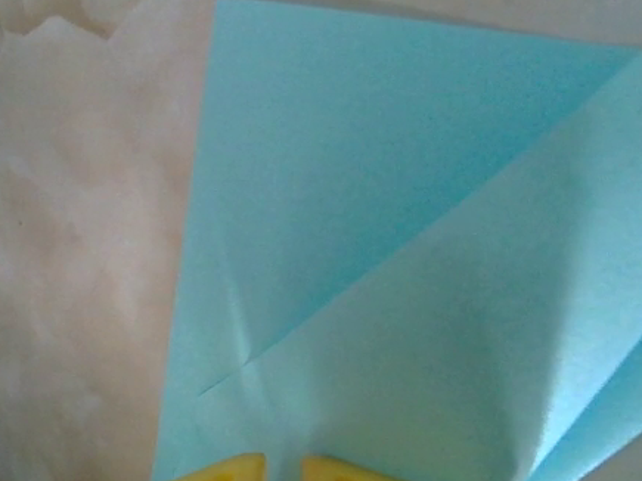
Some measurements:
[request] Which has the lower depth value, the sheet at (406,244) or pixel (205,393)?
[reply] The sheet at (406,244)
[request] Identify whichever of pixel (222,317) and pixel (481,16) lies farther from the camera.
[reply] Pixel (222,317)
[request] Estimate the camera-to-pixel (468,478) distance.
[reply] Around 7.6cm
